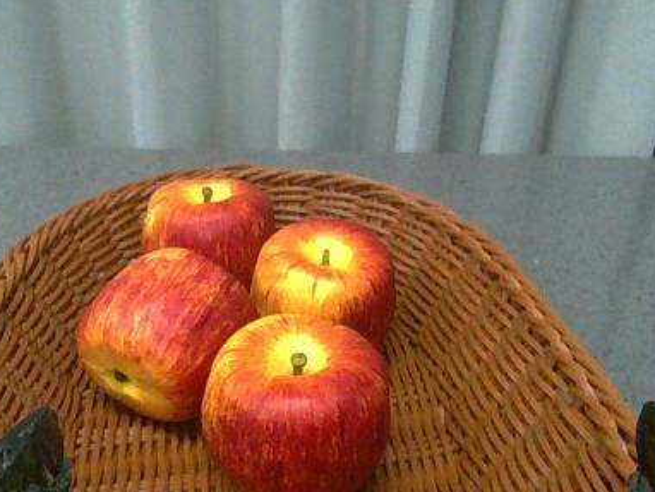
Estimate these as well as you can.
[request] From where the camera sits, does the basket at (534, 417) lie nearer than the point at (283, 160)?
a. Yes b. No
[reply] a. Yes
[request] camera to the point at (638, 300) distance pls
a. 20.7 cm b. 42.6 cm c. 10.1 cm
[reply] b. 42.6 cm
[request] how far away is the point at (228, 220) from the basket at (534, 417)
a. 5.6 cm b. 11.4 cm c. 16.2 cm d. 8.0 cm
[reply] c. 16.2 cm
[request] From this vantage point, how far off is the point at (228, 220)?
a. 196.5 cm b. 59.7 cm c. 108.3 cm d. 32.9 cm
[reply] d. 32.9 cm
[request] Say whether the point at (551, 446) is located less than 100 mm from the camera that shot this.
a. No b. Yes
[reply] a. No
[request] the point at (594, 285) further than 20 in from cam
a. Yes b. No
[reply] b. No
